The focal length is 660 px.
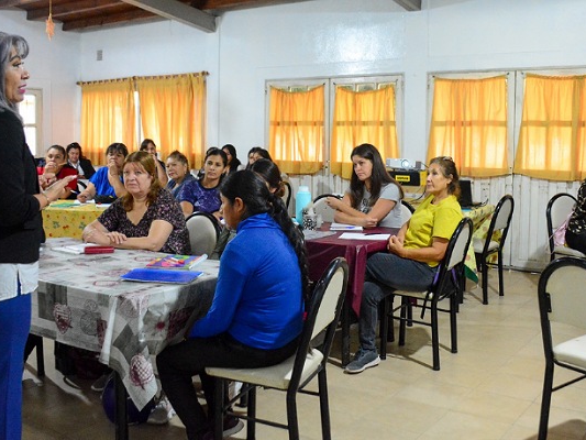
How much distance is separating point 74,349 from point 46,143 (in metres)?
7.05

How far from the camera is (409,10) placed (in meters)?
6.74

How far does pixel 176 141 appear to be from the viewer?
8.70 meters

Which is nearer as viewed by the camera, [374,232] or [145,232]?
[145,232]

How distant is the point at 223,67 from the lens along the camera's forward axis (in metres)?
8.26

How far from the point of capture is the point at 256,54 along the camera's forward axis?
795 centimetres

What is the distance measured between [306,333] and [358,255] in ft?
4.40

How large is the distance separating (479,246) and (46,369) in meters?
3.26

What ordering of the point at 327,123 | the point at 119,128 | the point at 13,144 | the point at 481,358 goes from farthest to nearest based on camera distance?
the point at 119,128
the point at 327,123
the point at 481,358
the point at 13,144

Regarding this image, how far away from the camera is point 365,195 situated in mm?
4272

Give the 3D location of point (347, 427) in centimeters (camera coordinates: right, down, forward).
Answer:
(23, 86, 273)

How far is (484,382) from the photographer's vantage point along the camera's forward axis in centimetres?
328

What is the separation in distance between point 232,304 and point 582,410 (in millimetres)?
1747

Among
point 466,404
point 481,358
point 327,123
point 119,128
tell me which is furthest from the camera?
point 119,128

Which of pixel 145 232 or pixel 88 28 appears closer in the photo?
pixel 145 232

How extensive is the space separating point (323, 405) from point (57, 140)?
331 inches

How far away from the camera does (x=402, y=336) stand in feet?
12.8

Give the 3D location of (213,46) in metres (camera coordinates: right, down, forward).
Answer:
(-1.00, -2.18, 8.32)

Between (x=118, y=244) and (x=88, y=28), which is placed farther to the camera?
(x=88, y=28)

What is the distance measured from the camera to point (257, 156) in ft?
22.3

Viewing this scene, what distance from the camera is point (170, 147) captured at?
8768 millimetres

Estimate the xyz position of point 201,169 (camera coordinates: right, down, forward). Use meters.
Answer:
(-1.10, -0.60, 7.98)

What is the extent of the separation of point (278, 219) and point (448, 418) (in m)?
1.24
